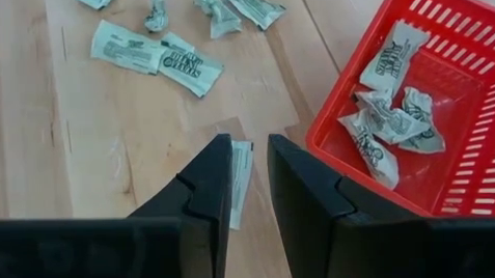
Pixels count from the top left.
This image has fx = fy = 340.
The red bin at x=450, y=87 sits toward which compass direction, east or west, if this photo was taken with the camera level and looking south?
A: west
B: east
A
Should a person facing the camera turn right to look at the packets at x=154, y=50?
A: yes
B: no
A
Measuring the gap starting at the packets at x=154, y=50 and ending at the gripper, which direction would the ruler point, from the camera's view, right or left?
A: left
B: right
B
